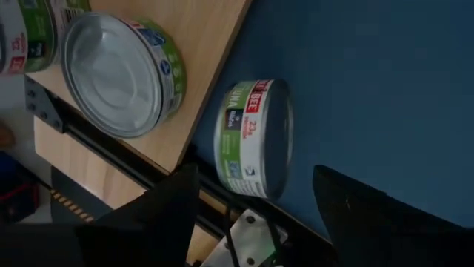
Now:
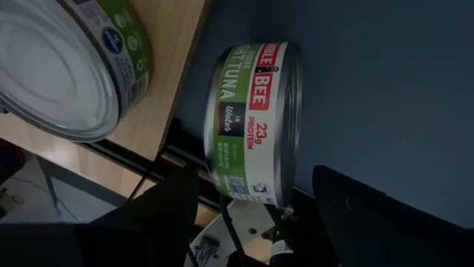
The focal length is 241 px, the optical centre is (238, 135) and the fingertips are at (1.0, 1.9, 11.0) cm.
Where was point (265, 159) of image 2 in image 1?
[254, 146]
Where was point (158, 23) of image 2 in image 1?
[193, 65]
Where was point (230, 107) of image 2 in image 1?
[234, 111]
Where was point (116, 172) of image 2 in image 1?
[134, 192]
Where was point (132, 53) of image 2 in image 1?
[174, 78]
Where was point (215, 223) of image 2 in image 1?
[215, 253]
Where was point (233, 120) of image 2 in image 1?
[234, 119]
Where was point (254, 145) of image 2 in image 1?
[247, 136]
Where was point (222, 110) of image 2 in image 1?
[228, 113]
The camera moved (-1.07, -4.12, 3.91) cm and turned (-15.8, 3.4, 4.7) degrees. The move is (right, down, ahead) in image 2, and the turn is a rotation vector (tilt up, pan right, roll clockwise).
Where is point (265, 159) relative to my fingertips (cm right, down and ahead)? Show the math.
In image 1: (254, 146)
Lens distortion: small
Corrected for the turn = (254, 146) rotated by (15.8, -3.4, -4.7) degrees = (238, 78)
Shift in y = 78 - 159 = -81 px
Pixels from centre = 78 - 135 = -57 px
Depth = (focal length * move down - pixels from centre * move ahead) / shift = (241 * (-4.12) - (-57) * 3.91) / (-81) = (-992.92 - (-222.87)) / (-81) = -770.05 / (-81) = 9.5 cm
Right of the camera = (x - centre x) * depth / focal length = (265 - 238) * 9.5 / 241 = 1.1 cm
Down from the camera = (y - centre y) * depth / focal length = (159 - 135) * 9.5 / 241 = 0.9 cm
From the fingertips = (right, down, depth) - fingertips = (1.1, 0.9, 9.5) - (1.0, 1.9, 11.0) = (0.1, -1.0, -1.5) cm
Would the fingertips close on that exact spot? maybe
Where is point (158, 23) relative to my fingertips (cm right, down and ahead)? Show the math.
In image 1: (193, 65)
Lens distortion: small
Corrected for the turn = (193, 65) rotated by (15.8, -3.4, -4.7) degrees = (162, -12)
Shift in y = -12 - 23 = -35 px
Pixels from centre = -12 - 135 = -147 px
Depth = (focal length * move down - pixels from centre * move ahead) / shift = (241 * (-4.12) - (-147) * 3.91) / (-35) = (-992.92 - (-574.77)) / (-35) = -418.15 / (-35) = 11.9 cm
Right of the camera = (x - centre x) * depth / focal length = (158 - 238) * 11.9 / 241 = -4.0 cm
Down from the camera = (y - centre y) * depth / focal length = (23 - 135) * 11.9 / 241 = -5.5 cm
From the fingertips = (right, down, depth) - fingertips = (-4.0, -5.5, 11.9) - (1.0, 1.9, 11.0) = (-5.0, -7.4, 0.9) cm
Would the fingertips close on that exact spot? no
